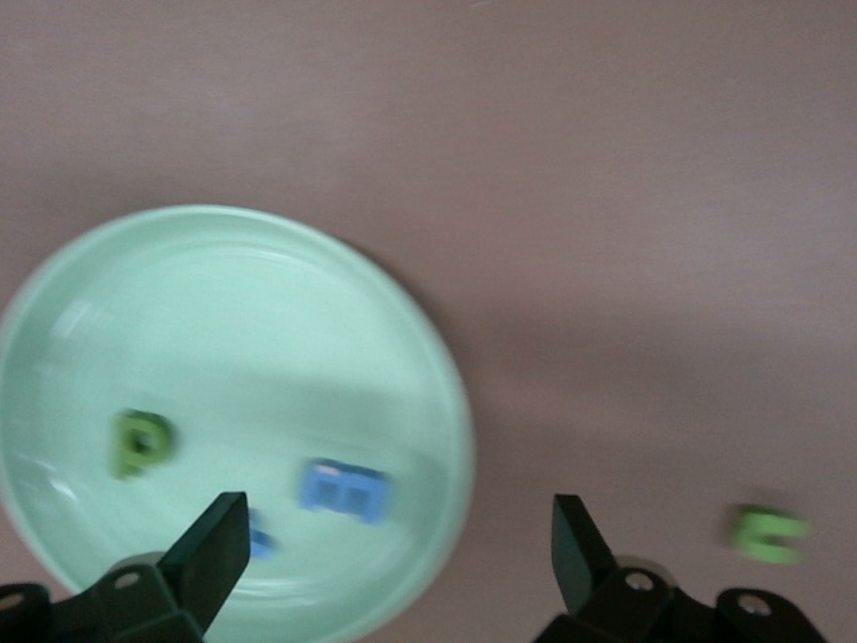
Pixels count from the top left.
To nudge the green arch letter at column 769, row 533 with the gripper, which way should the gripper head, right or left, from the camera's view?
Right
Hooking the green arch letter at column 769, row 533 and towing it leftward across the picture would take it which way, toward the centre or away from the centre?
Toward the centre
